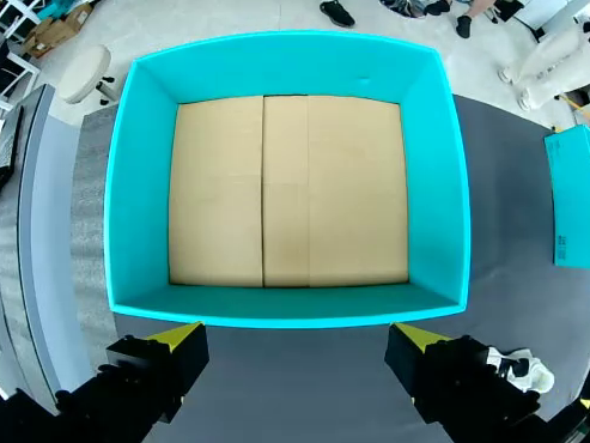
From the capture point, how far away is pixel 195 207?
1.138 ft

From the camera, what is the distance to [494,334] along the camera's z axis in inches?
13.26

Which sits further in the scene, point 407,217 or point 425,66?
point 407,217

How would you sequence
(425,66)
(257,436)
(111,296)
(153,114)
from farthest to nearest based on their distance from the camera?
(257,436) → (153,114) → (425,66) → (111,296)

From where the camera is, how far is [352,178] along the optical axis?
1.148 ft

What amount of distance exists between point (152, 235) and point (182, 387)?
281 mm

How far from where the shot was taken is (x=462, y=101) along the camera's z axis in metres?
0.36

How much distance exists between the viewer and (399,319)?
20.4cm

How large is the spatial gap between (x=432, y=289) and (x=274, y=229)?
0.729ft

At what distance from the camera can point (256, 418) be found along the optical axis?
336 millimetres

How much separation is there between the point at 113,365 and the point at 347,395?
39.8cm

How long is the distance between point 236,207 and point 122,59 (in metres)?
1.36

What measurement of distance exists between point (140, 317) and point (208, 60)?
0.40m

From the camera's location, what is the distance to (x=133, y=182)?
262 millimetres

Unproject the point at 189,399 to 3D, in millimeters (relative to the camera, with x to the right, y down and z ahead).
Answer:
(-189, 312, 338)

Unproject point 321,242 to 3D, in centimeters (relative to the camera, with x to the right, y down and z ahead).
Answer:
(3.6, 2.9, 34.6)

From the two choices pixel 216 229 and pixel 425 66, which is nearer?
pixel 425 66

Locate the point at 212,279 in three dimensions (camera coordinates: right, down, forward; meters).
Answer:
(-0.119, 0.082, 0.343)

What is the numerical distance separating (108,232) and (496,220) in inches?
22.54

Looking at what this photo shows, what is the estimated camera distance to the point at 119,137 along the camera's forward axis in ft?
0.75

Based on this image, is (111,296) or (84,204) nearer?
(111,296)

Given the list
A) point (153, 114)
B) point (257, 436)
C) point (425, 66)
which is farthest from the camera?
point (257, 436)

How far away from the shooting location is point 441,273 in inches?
9.85
